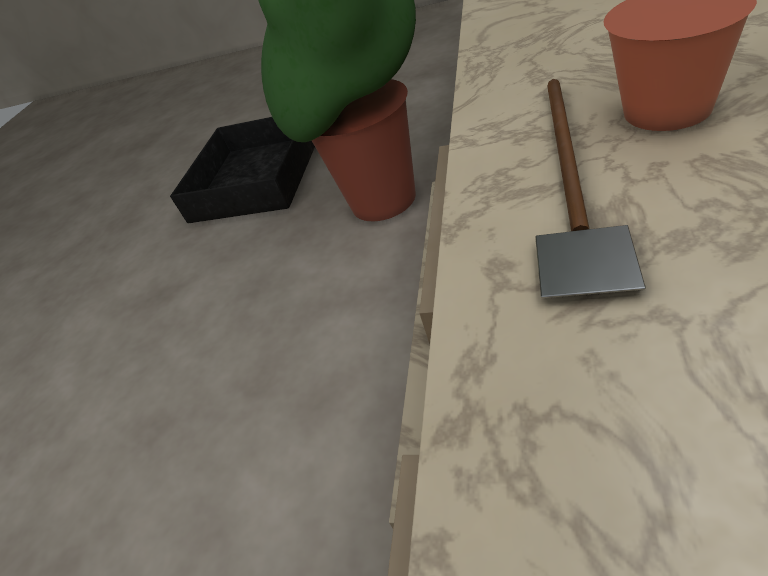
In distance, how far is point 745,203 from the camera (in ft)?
2.352

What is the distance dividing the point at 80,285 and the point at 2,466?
1.011m

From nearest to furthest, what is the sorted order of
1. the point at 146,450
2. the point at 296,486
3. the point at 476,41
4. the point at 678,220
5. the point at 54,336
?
the point at 678,220, the point at 476,41, the point at 296,486, the point at 146,450, the point at 54,336

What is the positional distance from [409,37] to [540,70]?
95.5 cm

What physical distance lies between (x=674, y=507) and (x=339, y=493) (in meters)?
1.199

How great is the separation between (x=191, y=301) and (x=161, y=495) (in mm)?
914

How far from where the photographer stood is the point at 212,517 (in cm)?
160.1

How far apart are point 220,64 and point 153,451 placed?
12.718 feet

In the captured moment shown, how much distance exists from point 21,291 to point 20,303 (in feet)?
0.378

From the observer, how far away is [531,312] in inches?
26.85

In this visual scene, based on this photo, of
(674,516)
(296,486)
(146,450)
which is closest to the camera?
(674,516)

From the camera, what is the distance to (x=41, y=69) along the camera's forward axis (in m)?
5.265

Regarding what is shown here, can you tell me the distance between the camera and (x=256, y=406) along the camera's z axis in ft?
6.102

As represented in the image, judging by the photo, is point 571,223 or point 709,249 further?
point 571,223

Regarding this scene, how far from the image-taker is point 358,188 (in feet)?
7.537

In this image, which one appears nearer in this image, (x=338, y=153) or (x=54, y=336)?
(x=338, y=153)

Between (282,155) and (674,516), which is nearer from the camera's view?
(674,516)

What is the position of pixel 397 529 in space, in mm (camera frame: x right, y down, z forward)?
(20, 353, 798)

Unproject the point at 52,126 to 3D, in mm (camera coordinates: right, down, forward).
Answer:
(-2890, -1408, 4752)

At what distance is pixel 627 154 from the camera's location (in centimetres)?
85.8

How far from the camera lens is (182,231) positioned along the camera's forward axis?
2.845 meters

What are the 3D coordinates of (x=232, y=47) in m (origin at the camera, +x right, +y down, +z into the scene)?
(-1.349, -2.142, 4.855)

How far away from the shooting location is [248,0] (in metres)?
4.551
